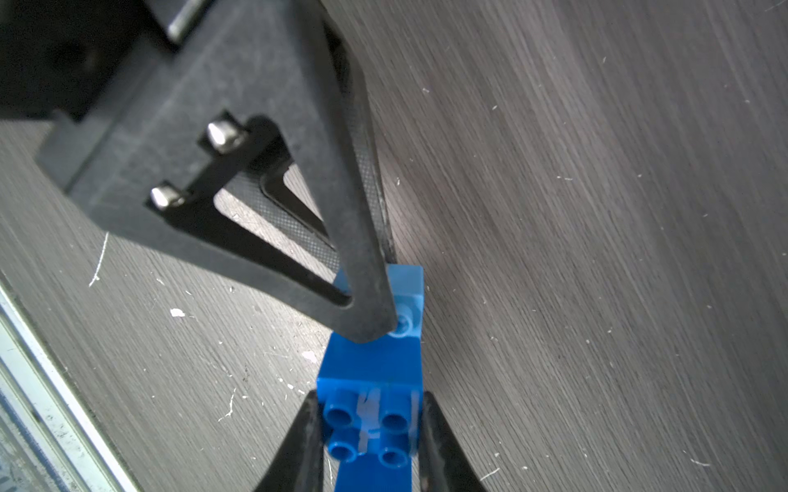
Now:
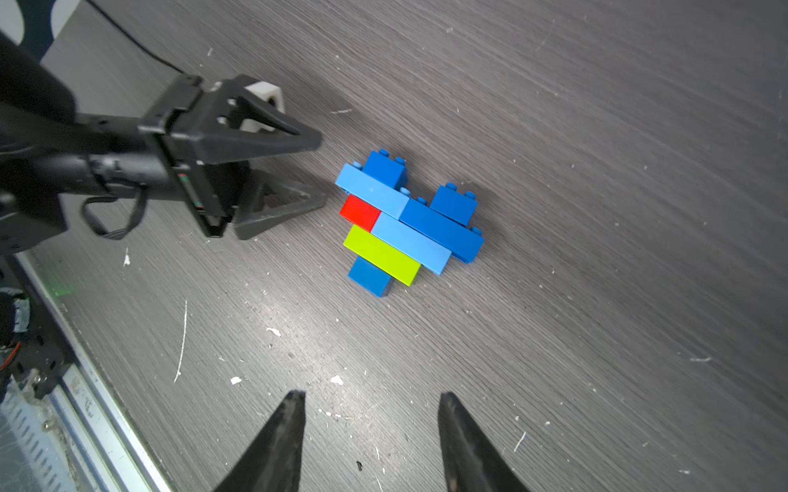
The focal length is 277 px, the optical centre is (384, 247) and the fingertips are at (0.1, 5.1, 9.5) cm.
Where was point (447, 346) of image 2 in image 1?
[453, 365]
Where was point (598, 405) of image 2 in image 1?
[581, 468]
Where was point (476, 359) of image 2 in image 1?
[480, 389]
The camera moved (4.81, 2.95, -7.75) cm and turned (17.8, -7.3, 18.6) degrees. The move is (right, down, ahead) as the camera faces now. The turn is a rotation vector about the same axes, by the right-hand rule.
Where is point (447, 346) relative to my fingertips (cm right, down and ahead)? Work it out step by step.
Match in image 1: (453, 365)
Lens distortion: small
Corrected for the turn = (453, 365) rotated by (-17.8, 7.3, -18.6) degrees = (570, 450)
Shift in x = 570 - 447 = 123 px
Pixels from centre = 570 - 384 = 186 px
Depth = (focal length * move right - pixels from centre * move ahead) / shift = (277 * 4.81 - 186 * (-7.75)) / 123 = (1332.37 - (-1441.5)) / 123 = 2773.87 / 123 = 22.6 cm
Right of the camera ≈ 5.1 cm
Down from the camera ≈ 7.6 cm
Offset = (right, down, depth) - fingertips = (5.1, 7.6, 22.6) - (0.1, 5.1, 9.5) = (5.0, 2.5, 13.1) cm
If I closed now, would that point be between the fingertips? no
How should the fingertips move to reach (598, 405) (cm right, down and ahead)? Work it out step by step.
Match in image 1: (581, 468)
Lens distortion: small
Corrected for the turn = (581, 468) rotated by (-17.8, 7.3, -18.6) degrees = (851, 578)
Shift in x = 851 - 598 = 253 px
Pixels from centre = 851 - 384 = 467 px
Depth = (focal length * move right - pixels from centre * move ahead) / shift = (277 * 4.81 - 467 * (-7.75)) / 253 = (1332.37 - (-3619.25)) / 253 = 4951.62 / 253 = 19.6 cm
Right of the camera ≈ 15.2 cm
Down from the camera ≈ 10.5 cm
Offset = (right, down, depth) - fingertips = (15.2, 10.5, 19.6) - (0.1, 5.1, 9.5) = (15.1, 5.4, 10.1) cm
If I closed now, would that point be between the fingertips? no
